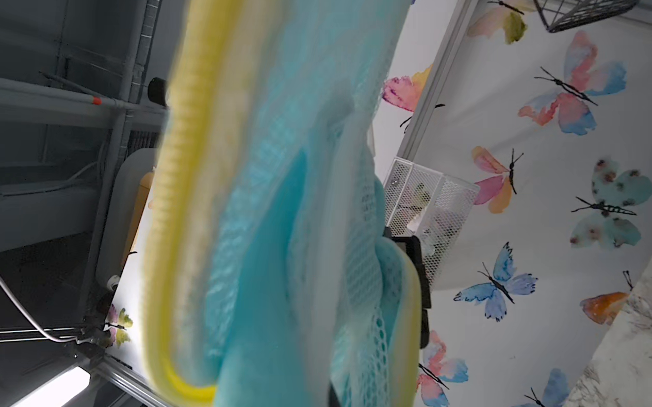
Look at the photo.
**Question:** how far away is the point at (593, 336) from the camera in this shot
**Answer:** Roughly 66.9 centimeters.

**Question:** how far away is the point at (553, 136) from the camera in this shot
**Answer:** Roughly 64.1 centimeters.

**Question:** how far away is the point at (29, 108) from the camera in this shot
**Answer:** Roughly 159.7 centimeters.

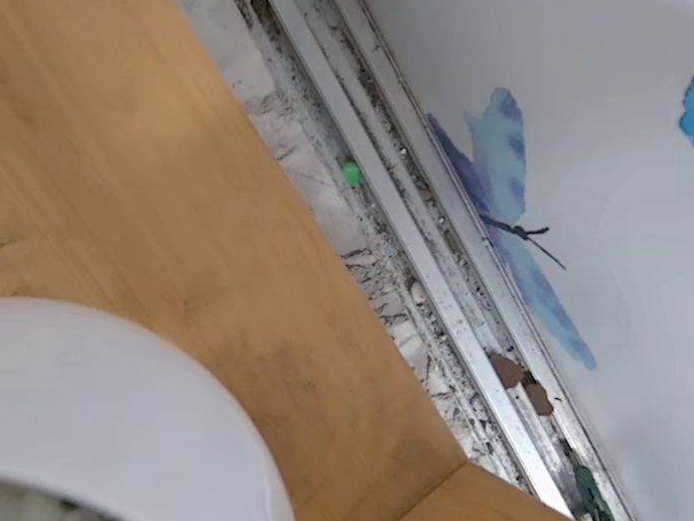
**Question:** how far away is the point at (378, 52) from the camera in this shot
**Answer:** Roughly 37.0 centimeters.

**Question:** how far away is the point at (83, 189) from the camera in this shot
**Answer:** Roughly 19.3 centimeters.

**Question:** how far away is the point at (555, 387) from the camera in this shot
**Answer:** Roughly 39.0 centimeters.

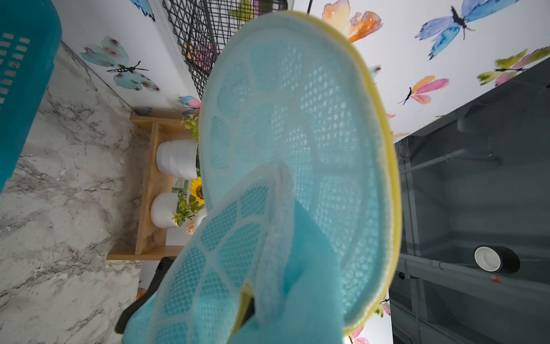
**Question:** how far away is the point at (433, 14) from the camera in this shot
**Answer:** Roughly 33.8 centimeters.

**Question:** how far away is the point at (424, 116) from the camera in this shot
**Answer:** Roughly 63.9 centimeters.

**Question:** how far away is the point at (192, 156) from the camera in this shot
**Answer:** Roughly 54.5 centimeters.

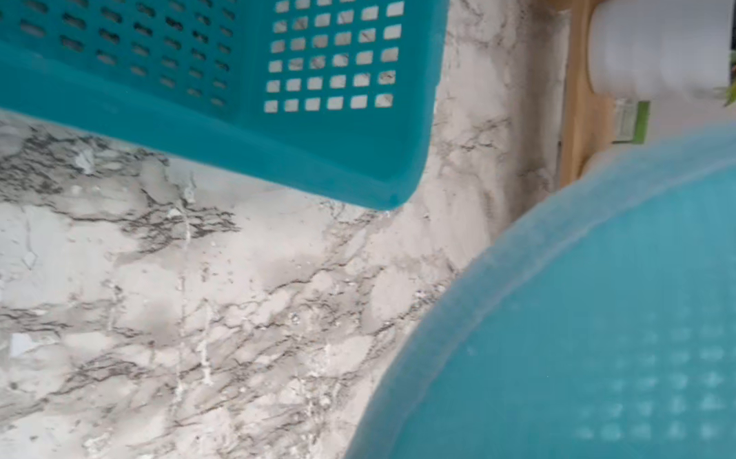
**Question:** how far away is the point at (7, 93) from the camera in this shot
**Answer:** Roughly 9.3 centimeters.

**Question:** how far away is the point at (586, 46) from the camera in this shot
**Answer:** Roughly 52.5 centimeters.

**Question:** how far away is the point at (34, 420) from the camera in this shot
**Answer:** Roughly 18.6 centimeters.

